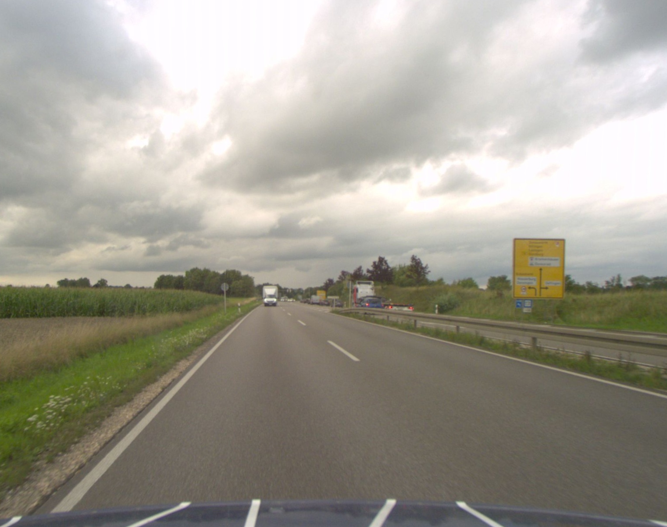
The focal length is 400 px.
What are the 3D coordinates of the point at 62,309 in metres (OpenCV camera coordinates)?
(-17.32, 2.83, 22.51)

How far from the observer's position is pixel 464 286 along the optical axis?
59464mm

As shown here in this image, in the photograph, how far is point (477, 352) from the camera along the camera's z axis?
39.2 feet

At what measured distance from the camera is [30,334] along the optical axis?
39.5 feet

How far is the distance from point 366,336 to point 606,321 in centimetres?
2062

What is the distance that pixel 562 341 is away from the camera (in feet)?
32.3

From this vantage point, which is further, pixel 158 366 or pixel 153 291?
pixel 153 291

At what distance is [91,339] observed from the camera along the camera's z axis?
11.2 metres

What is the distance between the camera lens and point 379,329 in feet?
64.7

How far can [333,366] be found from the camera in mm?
9207

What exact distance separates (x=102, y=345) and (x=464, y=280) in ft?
180

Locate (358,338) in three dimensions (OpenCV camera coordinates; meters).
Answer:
(0.82, 2.86, 15.45)

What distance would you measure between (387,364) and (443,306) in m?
36.7

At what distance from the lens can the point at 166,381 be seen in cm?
736

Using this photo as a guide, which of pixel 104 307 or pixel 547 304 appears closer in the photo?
pixel 104 307

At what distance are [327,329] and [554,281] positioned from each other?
20.0 metres

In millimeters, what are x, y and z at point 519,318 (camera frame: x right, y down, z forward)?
(14179, 4517, 34873)

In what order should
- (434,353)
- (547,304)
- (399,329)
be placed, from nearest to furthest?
(434,353) → (399,329) → (547,304)

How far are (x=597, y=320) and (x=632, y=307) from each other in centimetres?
220

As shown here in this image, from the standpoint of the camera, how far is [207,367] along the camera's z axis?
8899mm

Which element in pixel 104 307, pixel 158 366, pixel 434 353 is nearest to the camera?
pixel 158 366

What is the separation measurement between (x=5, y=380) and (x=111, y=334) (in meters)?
5.76

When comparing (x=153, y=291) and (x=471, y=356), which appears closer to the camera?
(x=471, y=356)
